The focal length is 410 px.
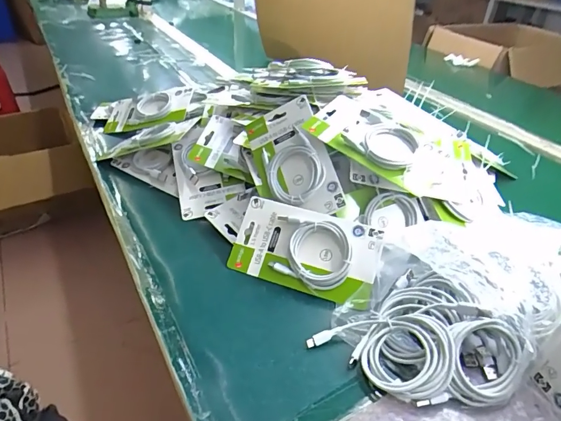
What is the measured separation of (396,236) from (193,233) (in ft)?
0.922

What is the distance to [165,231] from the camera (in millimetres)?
600

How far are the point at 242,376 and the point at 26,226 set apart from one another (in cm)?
165.7

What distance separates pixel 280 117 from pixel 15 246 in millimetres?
1568

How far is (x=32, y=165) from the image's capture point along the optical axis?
1583mm

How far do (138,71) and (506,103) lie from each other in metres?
1.343

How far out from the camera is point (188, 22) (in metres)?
2.297

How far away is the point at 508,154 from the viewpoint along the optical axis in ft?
2.854

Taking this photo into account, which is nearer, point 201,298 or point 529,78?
point 201,298

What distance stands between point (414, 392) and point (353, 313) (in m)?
0.106

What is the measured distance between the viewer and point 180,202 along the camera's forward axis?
61.2 centimetres

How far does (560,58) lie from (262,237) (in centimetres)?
142.4

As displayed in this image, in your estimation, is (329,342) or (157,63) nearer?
(329,342)

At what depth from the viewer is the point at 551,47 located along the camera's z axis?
133.1cm

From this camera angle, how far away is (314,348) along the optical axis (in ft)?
1.399

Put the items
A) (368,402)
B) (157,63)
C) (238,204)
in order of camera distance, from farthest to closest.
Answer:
(157,63) > (238,204) > (368,402)

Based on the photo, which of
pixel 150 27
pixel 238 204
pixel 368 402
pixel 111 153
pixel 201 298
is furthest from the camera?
pixel 150 27

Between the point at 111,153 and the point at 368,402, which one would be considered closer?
the point at 368,402

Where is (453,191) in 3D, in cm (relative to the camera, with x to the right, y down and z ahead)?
(23.2, -2.5, 54.6)

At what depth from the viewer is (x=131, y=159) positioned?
706 millimetres

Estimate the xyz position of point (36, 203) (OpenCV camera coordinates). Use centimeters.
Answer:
(-99.4, -2.7, 165.9)

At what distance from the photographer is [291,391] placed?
383 mm

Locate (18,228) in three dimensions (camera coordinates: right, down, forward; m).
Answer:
(-1.090, 0.075, 1.696)
